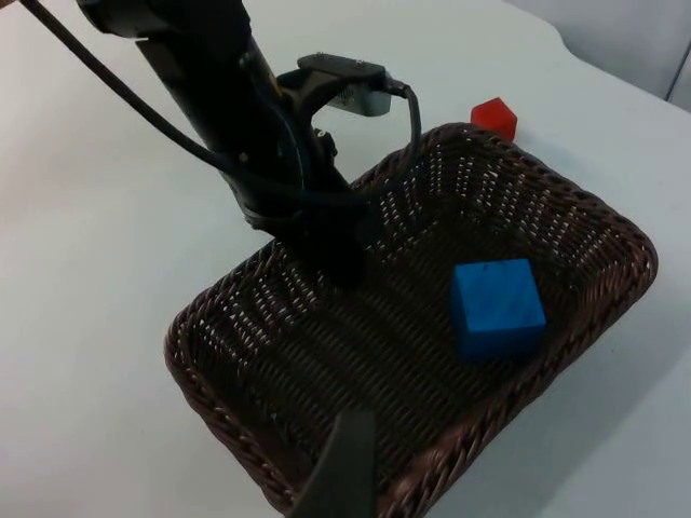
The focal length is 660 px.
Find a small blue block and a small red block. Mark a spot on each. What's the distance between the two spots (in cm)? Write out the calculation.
Small blue block: at (498, 315), depth ~ 41.5 cm
Small red block: at (492, 116), depth ~ 56.5 cm
Gap in the image plane ~ 16.5 cm
Depth gap = 56.5 - 41.5 = 15.0 cm
Straight-line distance = sqrt(gap in the image plane**2 + depth gap**2) = sqrt(16.5**2 + 15.0**2) = 22.3 cm
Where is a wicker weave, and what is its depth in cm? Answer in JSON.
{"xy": [276, 350], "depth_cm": 46.9}
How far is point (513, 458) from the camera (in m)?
0.430
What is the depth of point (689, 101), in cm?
62.4
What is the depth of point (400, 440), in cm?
42.9
